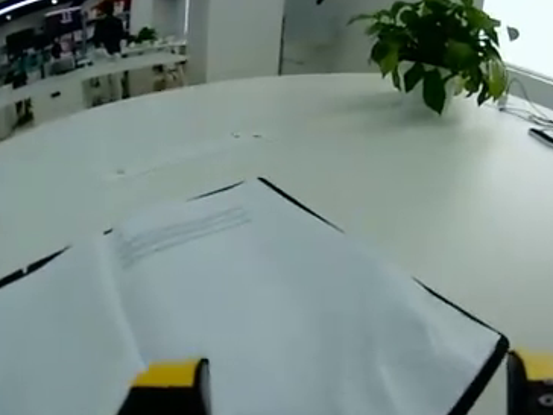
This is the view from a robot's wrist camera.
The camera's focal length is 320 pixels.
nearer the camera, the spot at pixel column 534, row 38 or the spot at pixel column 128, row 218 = The spot at pixel column 128, row 218
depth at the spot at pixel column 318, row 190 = 366 mm
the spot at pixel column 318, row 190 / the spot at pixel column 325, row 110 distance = 378 mm
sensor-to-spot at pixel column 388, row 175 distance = 400 mm
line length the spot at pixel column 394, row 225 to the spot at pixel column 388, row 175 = 119 mm
